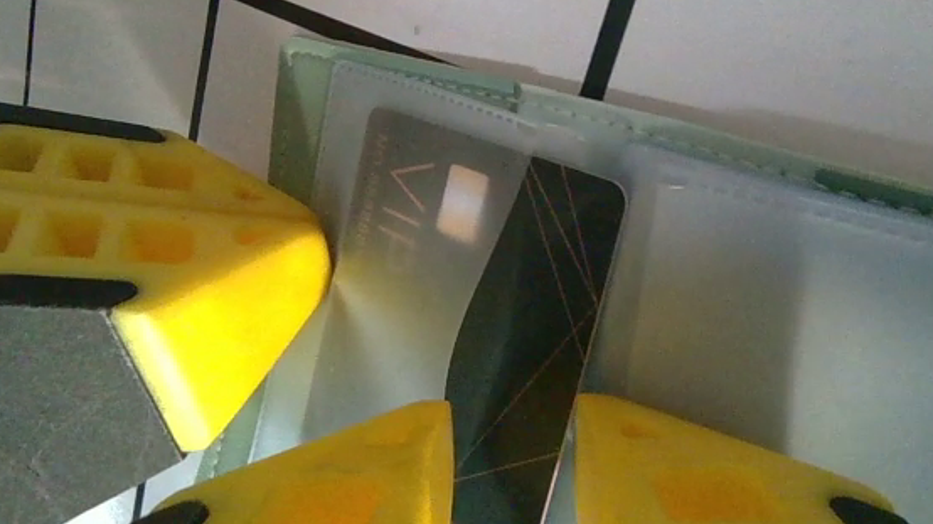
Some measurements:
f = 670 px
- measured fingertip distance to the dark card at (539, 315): 2cm
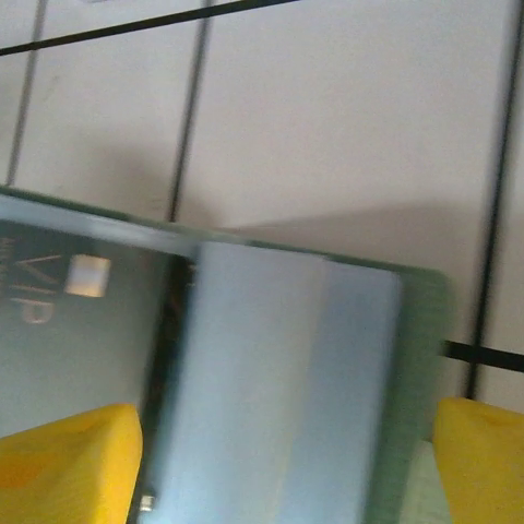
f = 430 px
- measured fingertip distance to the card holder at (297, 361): 2cm
